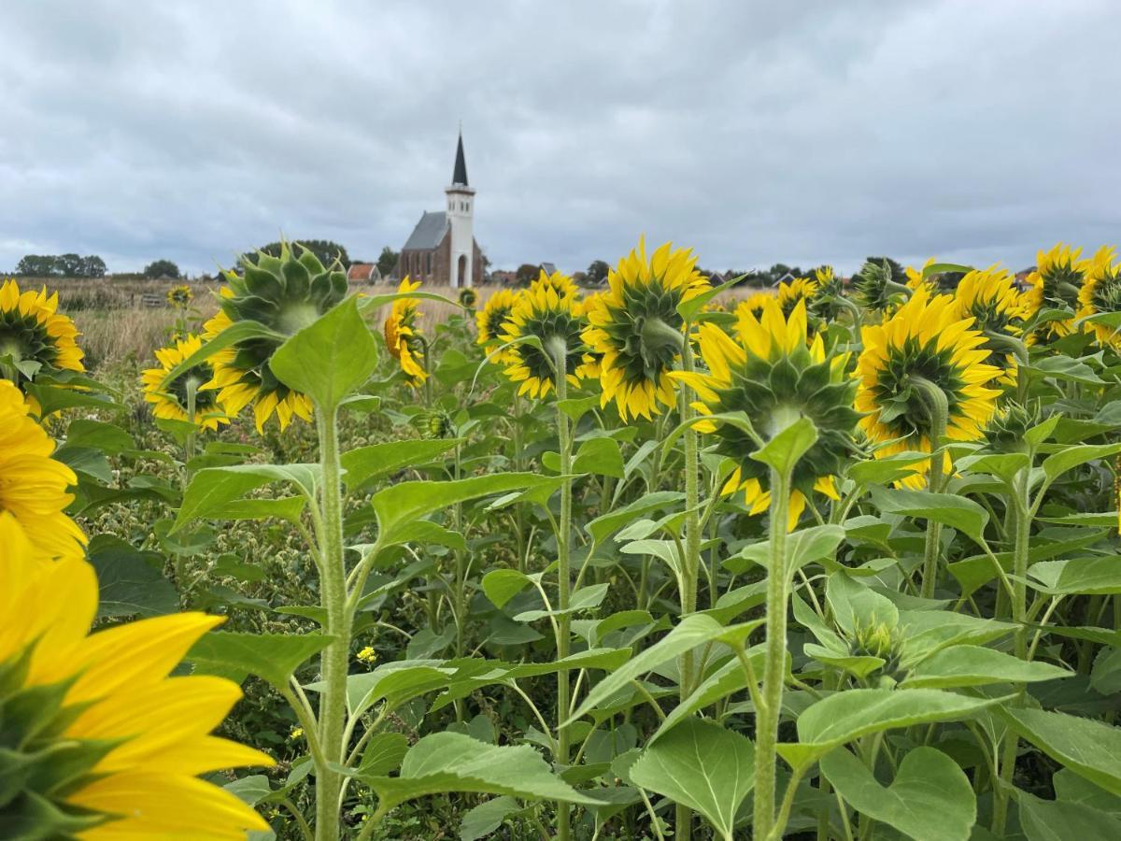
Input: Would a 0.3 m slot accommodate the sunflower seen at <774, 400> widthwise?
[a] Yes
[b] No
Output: [a]
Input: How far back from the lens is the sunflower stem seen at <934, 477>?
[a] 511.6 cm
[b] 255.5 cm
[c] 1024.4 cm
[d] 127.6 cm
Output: [d]
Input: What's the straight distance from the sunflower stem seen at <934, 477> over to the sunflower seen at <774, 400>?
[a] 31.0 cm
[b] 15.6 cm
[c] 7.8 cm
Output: [a]
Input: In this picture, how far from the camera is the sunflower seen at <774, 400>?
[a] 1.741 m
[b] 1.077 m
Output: [b]
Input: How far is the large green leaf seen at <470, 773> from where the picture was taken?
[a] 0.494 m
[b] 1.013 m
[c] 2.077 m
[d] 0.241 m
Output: [b]
